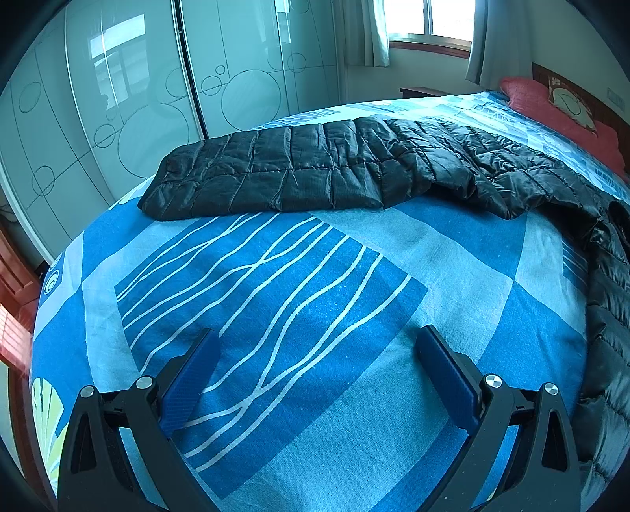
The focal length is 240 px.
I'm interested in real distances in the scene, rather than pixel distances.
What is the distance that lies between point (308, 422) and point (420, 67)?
212.0 centimetres

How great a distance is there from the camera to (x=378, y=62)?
1.409 metres

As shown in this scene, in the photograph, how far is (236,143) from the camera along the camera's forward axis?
0.753ft

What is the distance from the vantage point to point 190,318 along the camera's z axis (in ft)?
0.377

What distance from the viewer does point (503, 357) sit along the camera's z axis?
0.085 m

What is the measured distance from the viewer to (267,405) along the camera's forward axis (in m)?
0.086

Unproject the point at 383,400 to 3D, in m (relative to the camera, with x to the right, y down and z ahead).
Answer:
(0.026, 0.056, 0.084)

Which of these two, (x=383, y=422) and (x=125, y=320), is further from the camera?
(x=125, y=320)

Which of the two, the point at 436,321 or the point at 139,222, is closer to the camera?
the point at 436,321

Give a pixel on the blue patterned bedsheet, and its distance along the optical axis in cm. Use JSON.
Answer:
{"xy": [299, 413], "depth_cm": 8.3}

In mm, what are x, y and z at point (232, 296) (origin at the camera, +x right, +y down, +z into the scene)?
(-46, 18, 123)

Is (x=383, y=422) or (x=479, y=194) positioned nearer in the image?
(x=383, y=422)

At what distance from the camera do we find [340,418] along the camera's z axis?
0.265ft

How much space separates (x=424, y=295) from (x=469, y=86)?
6.091 feet

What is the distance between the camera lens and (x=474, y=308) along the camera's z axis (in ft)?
0.343

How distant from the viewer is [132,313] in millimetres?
119

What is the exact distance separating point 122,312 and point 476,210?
261 millimetres

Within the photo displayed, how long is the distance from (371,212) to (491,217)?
0.312 feet

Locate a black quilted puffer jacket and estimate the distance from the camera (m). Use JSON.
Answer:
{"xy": [315, 169], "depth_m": 0.184}

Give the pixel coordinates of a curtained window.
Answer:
(428, 19)
